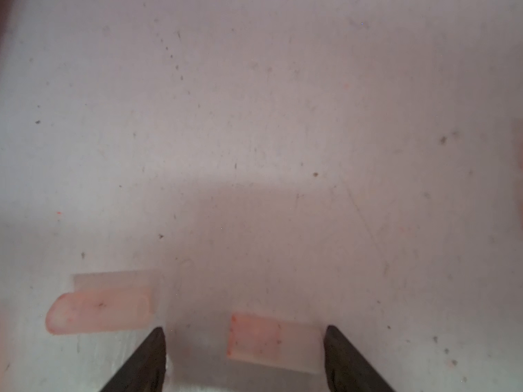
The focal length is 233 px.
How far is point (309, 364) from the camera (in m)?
0.098
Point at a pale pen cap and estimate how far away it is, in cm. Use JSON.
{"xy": [272, 343], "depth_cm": 9.9}
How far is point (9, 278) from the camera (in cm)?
10.3
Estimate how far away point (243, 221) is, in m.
0.099
